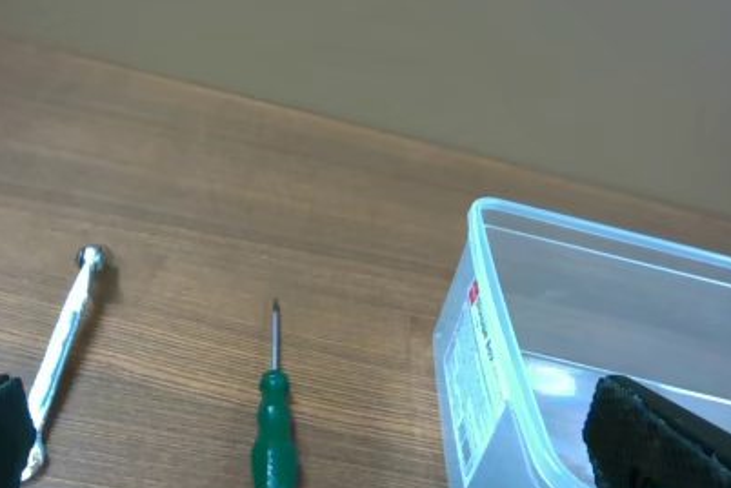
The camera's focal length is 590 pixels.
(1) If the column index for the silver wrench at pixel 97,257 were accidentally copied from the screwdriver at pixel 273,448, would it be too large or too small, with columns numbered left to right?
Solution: Too large.
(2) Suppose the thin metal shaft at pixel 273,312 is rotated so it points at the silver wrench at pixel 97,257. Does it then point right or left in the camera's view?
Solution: Left.
